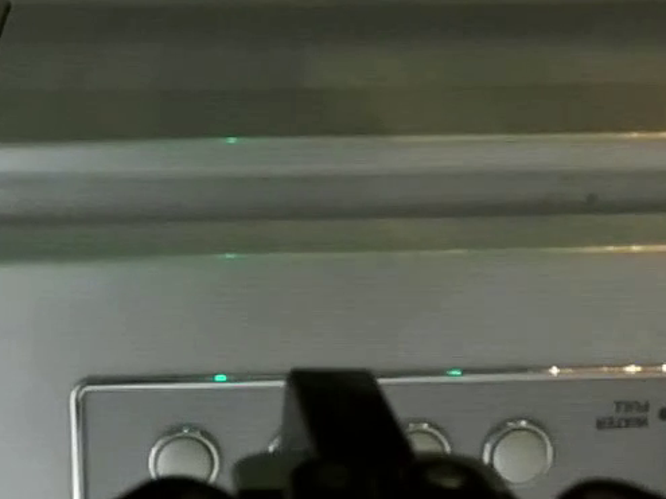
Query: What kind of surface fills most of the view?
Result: Most of the view is a smooth, grey, metallic-looking surface.
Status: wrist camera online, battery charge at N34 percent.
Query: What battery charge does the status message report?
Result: The status message reports a battery charge of N34 percent.
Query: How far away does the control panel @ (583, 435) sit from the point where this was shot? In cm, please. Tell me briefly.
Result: Roughly 22 cm.
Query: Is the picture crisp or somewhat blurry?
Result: The picture is somewhat soft and blurry.
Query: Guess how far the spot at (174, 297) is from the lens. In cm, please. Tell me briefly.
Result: Roughly 20 cm.
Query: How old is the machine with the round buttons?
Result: Can't tell from the photo.
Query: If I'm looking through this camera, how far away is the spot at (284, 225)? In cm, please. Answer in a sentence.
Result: The spot at (284, 225) sits about 21 cm away.
